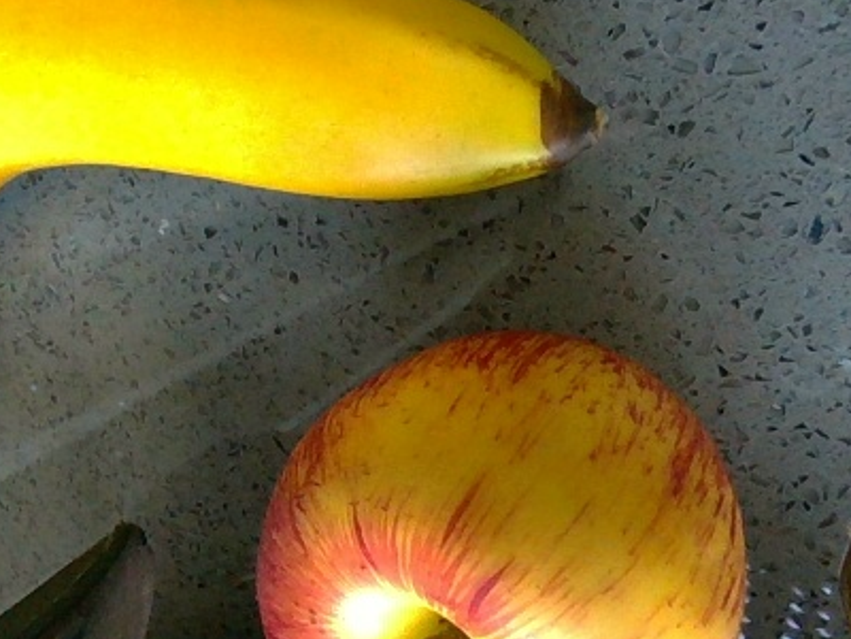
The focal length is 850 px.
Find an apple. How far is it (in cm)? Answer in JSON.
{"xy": [501, 561], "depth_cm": 10.2}
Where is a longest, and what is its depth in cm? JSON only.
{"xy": [258, 71], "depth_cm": 12.5}
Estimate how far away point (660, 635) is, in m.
0.102
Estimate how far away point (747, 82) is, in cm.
13.2
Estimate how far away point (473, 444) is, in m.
0.108
